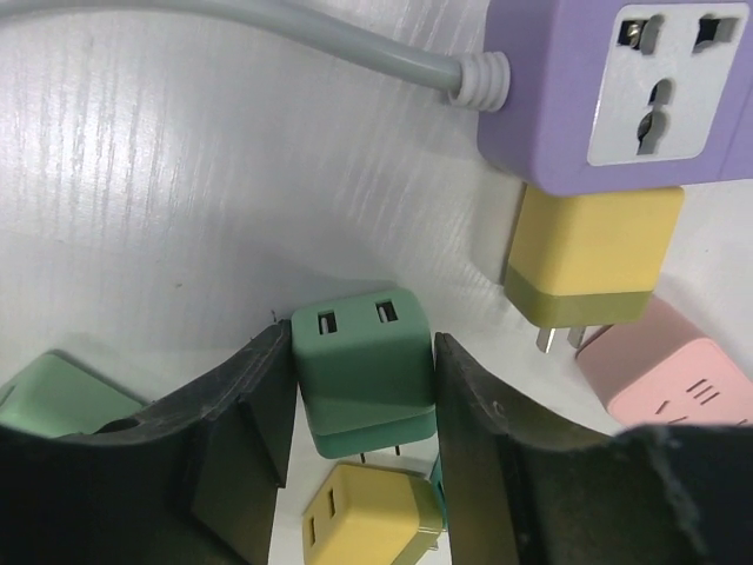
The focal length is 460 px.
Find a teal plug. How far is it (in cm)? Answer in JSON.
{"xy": [361, 347], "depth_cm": 12.7}
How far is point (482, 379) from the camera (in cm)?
9.9
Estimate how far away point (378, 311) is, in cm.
14.0
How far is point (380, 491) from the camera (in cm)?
18.1
